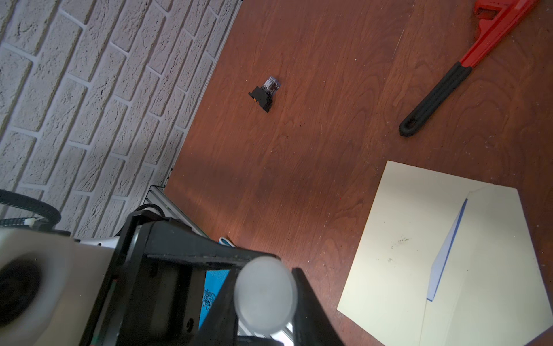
Which of these two is further from the camera: the spot at (x=217, y=233), the spot at (x=265, y=334)?
(1) the spot at (x=265, y=334)
(2) the spot at (x=217, y=233)
(2)
What's the depth to the letter located at (x=446, y=254)?
(1) 6.4 cm
(2) 23.5 cm
(3) 12.2 cm
(2)
closer one? the spot at (x=414, y=241) / the spot at (x=81, y=292)
(1) the spot at (x=81, y=292)
(2) the spot at (x=414, y=241)
(1)
What's the camera's distance to the spot at (x=483, y=200)?
(1) 22.9 cm
(2) 11.8 cm
(1)
More than 86 cm between the camera and the spot at (x=352, y=83)?
(1) Yes
(2) No
(2)
